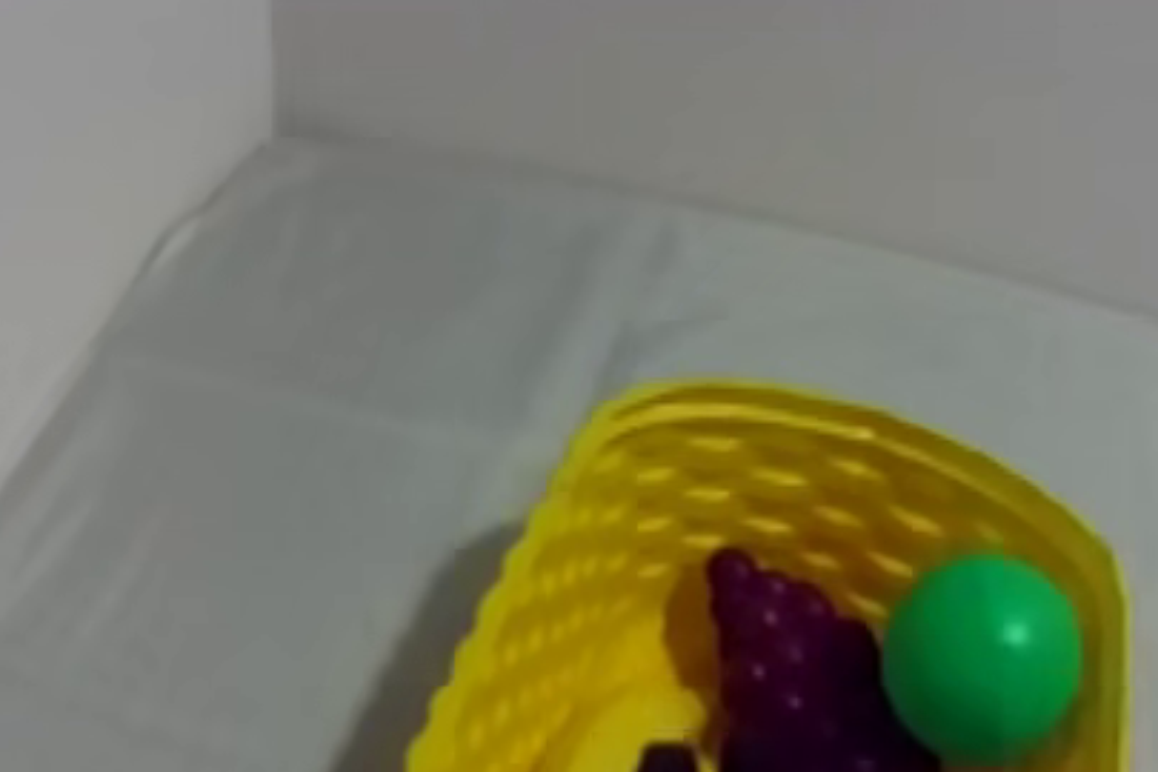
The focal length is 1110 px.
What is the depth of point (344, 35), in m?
0.644
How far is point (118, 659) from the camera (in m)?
0.399
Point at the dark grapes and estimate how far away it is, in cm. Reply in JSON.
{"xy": [787, 670], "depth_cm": 37.5}
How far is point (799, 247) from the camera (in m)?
0.641
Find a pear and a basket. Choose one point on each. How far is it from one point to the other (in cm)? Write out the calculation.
Pear: at (985, 656), depth ≈ 33.4 cm
Basket: at (579, 613), depth ≈ 38.4 cm
Gap in the image plane ≈ 13.1 cm
Depth gap = 38.4 - 33.4 = 5.0 cm
Total distance = √(gap in the image plane² + depth gap²) = √(13.1² + 5.0²) = 14.0 cm
